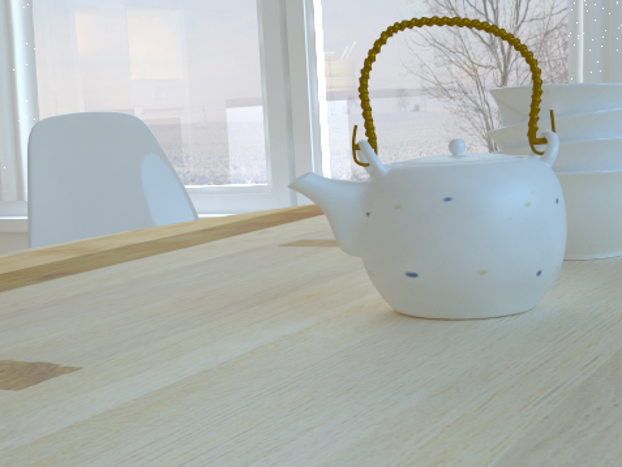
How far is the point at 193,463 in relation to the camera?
1.65 feet

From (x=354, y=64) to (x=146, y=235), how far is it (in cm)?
228

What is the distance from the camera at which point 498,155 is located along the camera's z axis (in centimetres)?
82

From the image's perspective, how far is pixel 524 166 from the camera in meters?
0.80

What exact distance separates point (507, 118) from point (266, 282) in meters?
0.27

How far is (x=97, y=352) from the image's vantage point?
0.75 m

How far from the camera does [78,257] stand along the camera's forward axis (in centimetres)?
130

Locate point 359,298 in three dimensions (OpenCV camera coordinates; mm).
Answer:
(38, 51, 922)

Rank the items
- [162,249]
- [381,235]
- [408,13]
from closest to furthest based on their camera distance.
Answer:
[381,235] → [162,249] → [408,13]

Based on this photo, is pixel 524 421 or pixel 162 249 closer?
pixel 524 421

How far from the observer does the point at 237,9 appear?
3856 mm

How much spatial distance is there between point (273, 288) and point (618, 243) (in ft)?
1.04

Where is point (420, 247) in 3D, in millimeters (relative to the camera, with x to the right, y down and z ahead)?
(73, 9, 785)

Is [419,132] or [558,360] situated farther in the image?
[419,132]

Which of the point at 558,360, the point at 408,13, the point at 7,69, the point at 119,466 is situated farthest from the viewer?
the point at 7,69

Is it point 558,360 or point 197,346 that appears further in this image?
point 197,346

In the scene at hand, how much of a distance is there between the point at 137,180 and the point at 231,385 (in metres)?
1.56

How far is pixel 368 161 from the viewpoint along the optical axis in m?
0.82

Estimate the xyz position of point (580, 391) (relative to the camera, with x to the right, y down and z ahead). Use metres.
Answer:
(0.14, 0.08, 0.60)

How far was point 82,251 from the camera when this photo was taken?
4.48ft

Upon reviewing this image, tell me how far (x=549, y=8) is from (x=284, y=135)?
928 millimetres

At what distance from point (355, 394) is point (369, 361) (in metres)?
0.08

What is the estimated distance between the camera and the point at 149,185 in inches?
85.9
